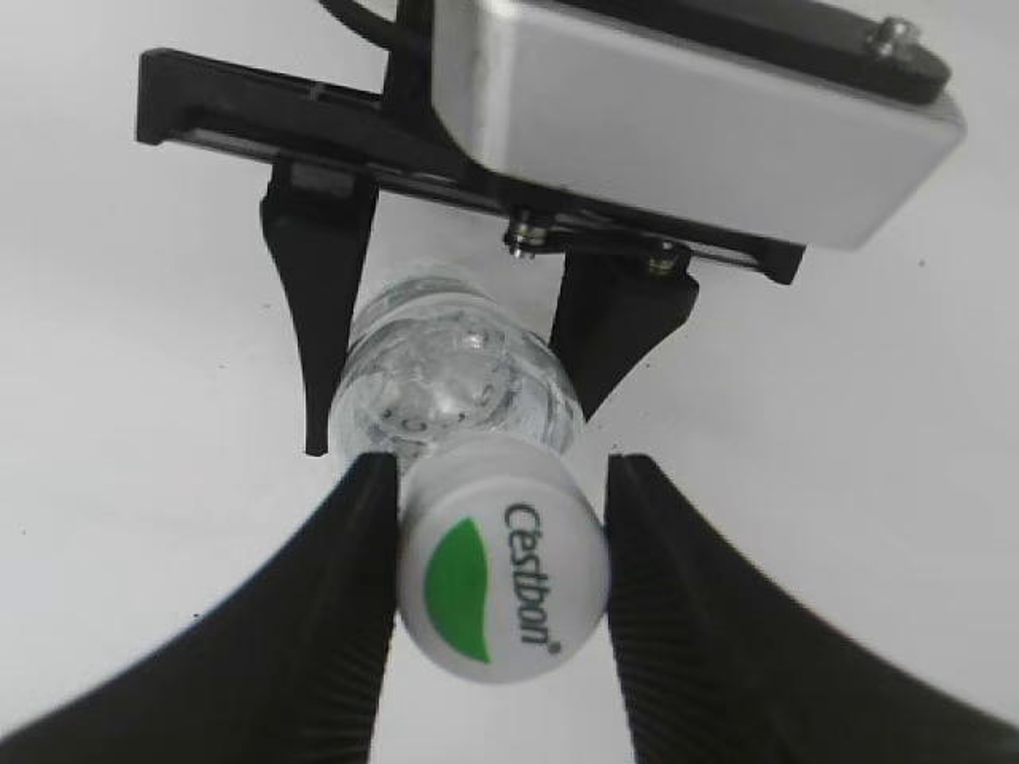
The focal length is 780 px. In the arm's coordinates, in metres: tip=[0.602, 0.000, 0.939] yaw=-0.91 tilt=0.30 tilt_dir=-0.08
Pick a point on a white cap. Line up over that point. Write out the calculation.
White cap: at (502, 561)
Where the gripper would land: (505, 516)
Error right in the picture: about -0.004 m
Error up in the picture: about 0.001 m
Picture right, in the arm's axes = (cos(yaw), sin(yaw)) = (cos(-0.91), sin(-0.91)) = (0.614, -0.790)
Picture up, in the arm's axes = (-sin(yaw), cos(yaw)) = (0.790, 0.614)
Move = error right * picture right + error up * picture up = -0.004 * (0.614, -0.790) + 0.001 * (0.790, 0.614) = (-0.002, 0.004) m
New position = tip + move = (0.602, 0.000) + (-0.002, 0.004) = (0.600, 0.004) m
Length of the move = sqrt((-0.002)^2 + 0.004^2) = 0.004 m
Already lined up (within 0.02 m)? 0.004 < 0.02, so yes
